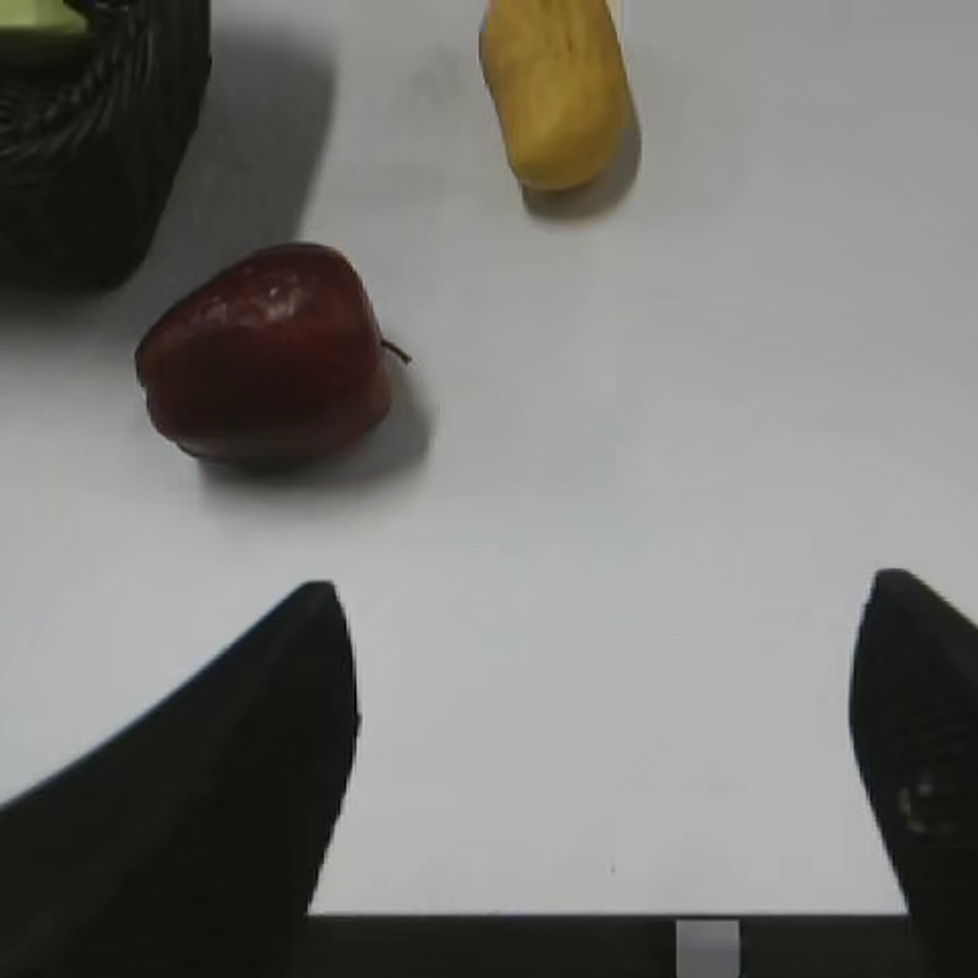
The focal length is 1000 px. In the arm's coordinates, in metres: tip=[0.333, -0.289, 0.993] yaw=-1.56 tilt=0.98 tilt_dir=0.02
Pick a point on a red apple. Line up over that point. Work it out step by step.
Red apple: pixel (267, 353)
Where the gripper would land: (614, 902)
Error right in the picture ~ -0.103 m
Error up in the picture ~ 0.148 m
Picture right, in the arm's axes = (cos(yaw), sin(yaw)) = (cos(-1.56), sin(-1.56)) = (0.011, -1.000)
Picture up, in the arm's axes = (-sin(yaw), cos(yaw)) = (1.000, 0.011)
Move = error right * picture right + error up * picture up = -0.103 * (0.011, -1.000) + 0.148 * (1.000, 0.011) = (0.147, 0.105) m
New position = tip + move = (0.333, -0.289) + (0.147, 0.105) = (0.480, -0.184) m
Distance to move = sqrt(0.147**2 + 0.105**2) = 0.181 m
Lined up before moving (within 0.02 m)? 0.181 >= 0.02, so no
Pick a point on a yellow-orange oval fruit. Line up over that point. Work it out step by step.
Yellow-orange oval fruit: pixel (555, 88)
Where the gripper would land: (614, 902)
Error right in the picture ~ -0.018 m
Error up in the picture ~ 0.284 m
Picture right, in the arm's axes = (cos(yaw), sin(yaw)) = (cos(-1.56), sin(-1.56)) = (0.011, -1.000)
Picture up, in the arm's axes = (-sin(yaw), cos(yaw)) = (1.000, 0.011)
Move = error right * picture right + error up * picture up = -0.018 * (0.011, -1.000) + 0.284 * (1.000, 0.011) = (0.284, 0.021) m
New position = tip + move = (0.333, -0.289) + (0.284, 0.021) = (0.617, -0.268) m
Distance to move = sqrt(0.284**2 + 0.021**2) = 0.285 m
Lined up before moving (within 0.02 m)? 0.285 >= 0.02, so no
